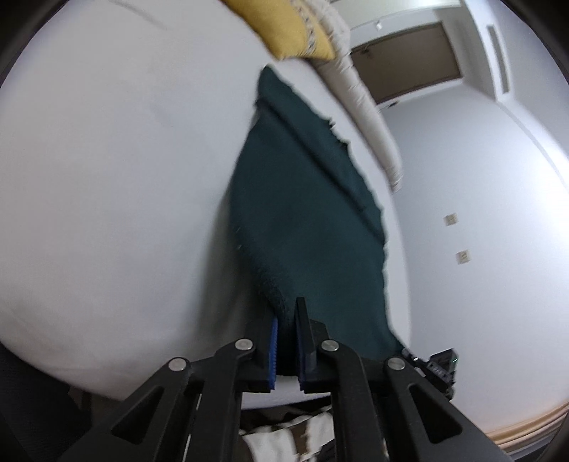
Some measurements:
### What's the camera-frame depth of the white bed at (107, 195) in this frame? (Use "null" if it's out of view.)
About 0.104 meters.

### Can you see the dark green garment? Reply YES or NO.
YES.

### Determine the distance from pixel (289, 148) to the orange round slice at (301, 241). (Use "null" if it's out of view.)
null

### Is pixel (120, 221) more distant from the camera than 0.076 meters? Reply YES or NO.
YES.

